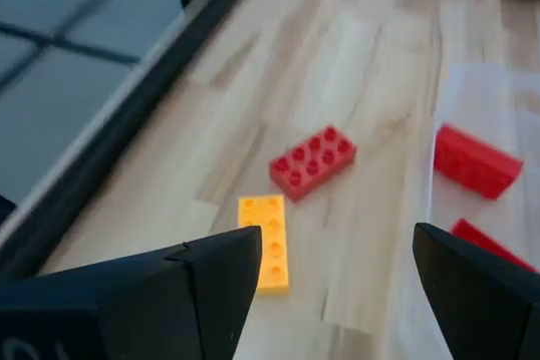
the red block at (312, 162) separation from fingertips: 14.5 cm
